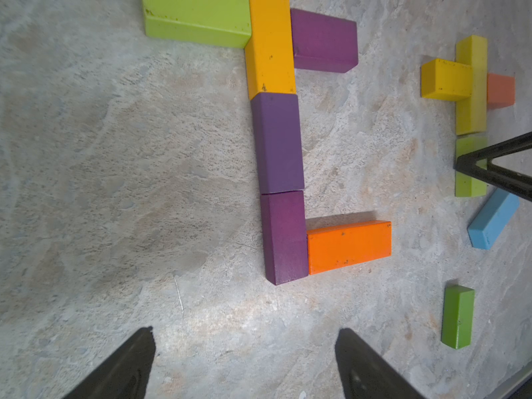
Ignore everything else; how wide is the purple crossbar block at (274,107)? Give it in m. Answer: About 0.030 m.
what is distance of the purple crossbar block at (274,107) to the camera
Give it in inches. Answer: About 5.5 in.
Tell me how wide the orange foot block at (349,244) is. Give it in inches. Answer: About 1.2 in.
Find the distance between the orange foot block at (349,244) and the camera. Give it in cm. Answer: About 17.2 cm.
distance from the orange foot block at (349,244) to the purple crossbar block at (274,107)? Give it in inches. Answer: About 4.4 in.
